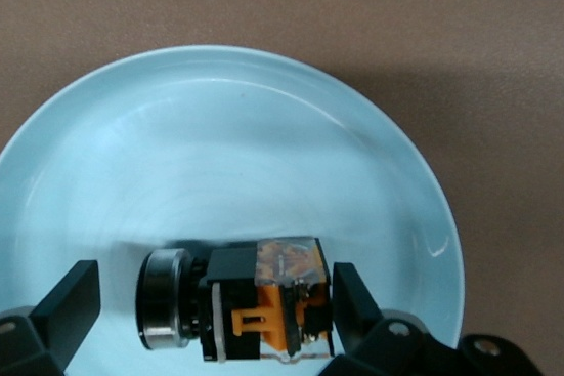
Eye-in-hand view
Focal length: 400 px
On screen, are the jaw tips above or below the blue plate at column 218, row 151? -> below
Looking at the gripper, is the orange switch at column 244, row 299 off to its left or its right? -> right
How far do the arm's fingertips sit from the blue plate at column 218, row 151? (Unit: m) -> approx. 0.056 m
